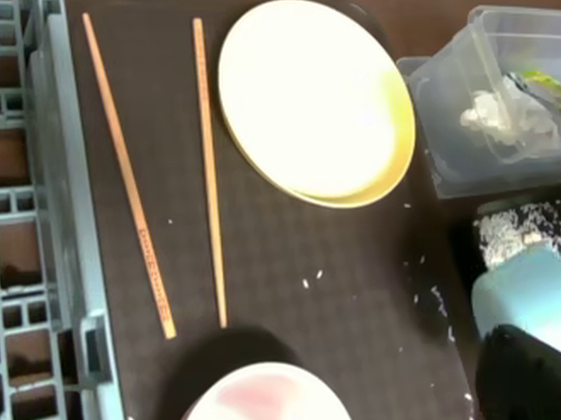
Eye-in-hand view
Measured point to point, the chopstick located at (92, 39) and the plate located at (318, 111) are 19.2 cm apart.
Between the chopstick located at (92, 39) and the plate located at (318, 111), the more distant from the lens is the plate.
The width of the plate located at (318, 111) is 18.7 cm.
